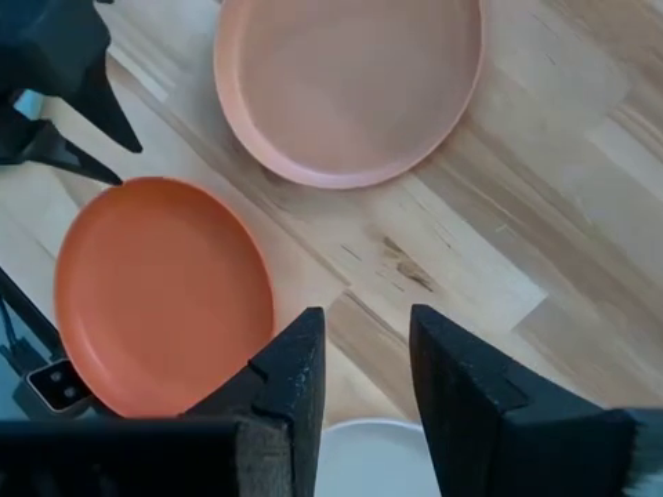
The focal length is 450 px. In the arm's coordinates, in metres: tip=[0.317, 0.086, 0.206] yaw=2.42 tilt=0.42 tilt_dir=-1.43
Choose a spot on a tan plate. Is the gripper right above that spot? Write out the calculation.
Tan plate: at (347, 73)
Spot straight below the gripper: (440, 250)
Error right in the picture ~ -0.068 m
Error up in the picture ~ 0.124 m
Picture right, in the arm's axes = (cos(yaw), sin(yaw)) = (cos(2.42), sin(2.42)) = (-0.751, 0.661)
Picture up, in the arm's axes = (-sin(yaw), cos(yaw)) = (-0.661, -0.751)
Move = error right * picture right + error up * picture up = -0.068 * (-0.751, 0.661) + 0.124 * (-0.661, -0.751) = (-0.031, -0.138) m
Goal = tip + move = (0.317, 0.086) + (-0.031, -0.138) = (0.286, -0.052) m
Distance to move = sqrt((-0.031)**2 + (-0.138)**2) = 0.141 m
Lined up (within 0.02 m)? 0.141 >= 0.02, so no
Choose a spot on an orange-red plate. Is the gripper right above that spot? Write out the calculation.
Orange-red plate: at (162, 291)
Spot straight below the gripper: (440, 250)
Error right in the picture ~ -0.221 m
Error up in the picture ~ -0.041 m
Picture right, in the arm's axes = (cos(yaw), sin(yaw)) = (cos(2.42), sin(2.42)) = (-0.751, 0.661)
Picture up, in the arm's axes = (-sin(yaw), cos(yaw)) = (-0.661, -0.751)
Move = error right * picture right + error up * picture up = -0.221 * (-0.751, 0.661) + (-0.041) * (-0.661, -0.751) = (0.193, -0.115) m
Goal = tip + move = (0.317, 0.086) + (0.193, -0.115) = (0.510, -0.029) m
Distance to move = sqrt(0.193**2 + (-0.115)**2) = 0.225 m
Lined up (within 0.02 m)? 0.225 >= 0.02, so no
